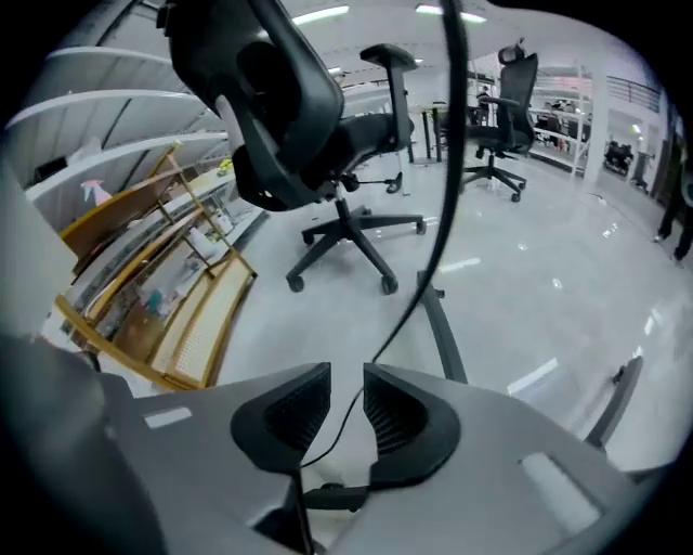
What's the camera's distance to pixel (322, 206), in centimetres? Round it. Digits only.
138
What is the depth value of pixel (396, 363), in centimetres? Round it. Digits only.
37
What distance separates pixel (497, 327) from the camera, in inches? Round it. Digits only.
13
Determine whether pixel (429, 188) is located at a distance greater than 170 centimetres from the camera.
no
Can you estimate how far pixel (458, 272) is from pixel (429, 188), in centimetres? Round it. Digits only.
95
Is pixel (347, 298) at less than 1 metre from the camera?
yes
